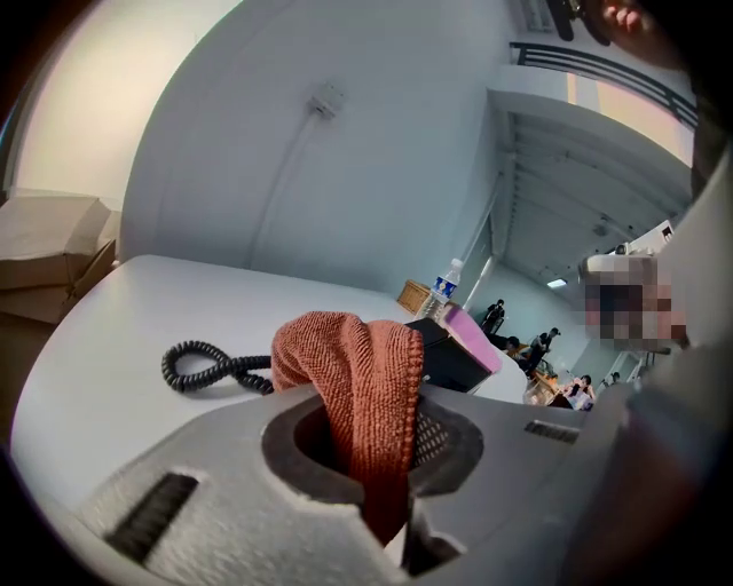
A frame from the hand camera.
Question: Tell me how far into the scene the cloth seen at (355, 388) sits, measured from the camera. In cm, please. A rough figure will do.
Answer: The distance from the camera to the cloth seen at (355, 388) is 8 cm.

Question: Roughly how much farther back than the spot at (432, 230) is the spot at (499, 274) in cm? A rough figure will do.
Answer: Seen from the camera, the spot at (499, 274) lies further off than the spot at (432, 230) by about 284 cm.

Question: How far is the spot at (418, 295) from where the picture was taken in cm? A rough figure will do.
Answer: The spot at (418, 295) is at a depth of 61 cm.

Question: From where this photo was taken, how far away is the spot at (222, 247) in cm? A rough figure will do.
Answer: The depth of the spot at (222, 247) is 37 cm.

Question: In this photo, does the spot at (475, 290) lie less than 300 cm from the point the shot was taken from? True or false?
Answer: False

